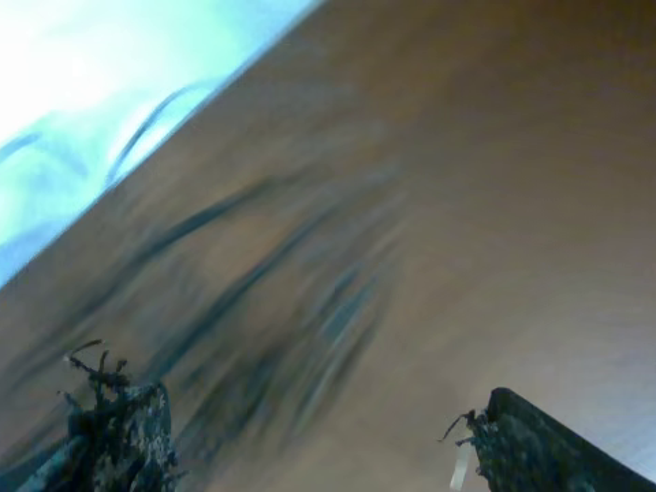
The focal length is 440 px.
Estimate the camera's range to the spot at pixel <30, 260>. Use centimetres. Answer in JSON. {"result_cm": 39.6}
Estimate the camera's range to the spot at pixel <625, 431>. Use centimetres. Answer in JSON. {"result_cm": 26.6}
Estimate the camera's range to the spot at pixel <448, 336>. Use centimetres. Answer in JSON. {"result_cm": 30.3}
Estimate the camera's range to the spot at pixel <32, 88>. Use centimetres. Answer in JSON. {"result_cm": 28.9}
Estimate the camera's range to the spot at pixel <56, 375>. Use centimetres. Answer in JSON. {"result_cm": 36.0}
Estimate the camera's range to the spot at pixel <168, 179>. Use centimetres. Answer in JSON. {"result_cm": 39.1}
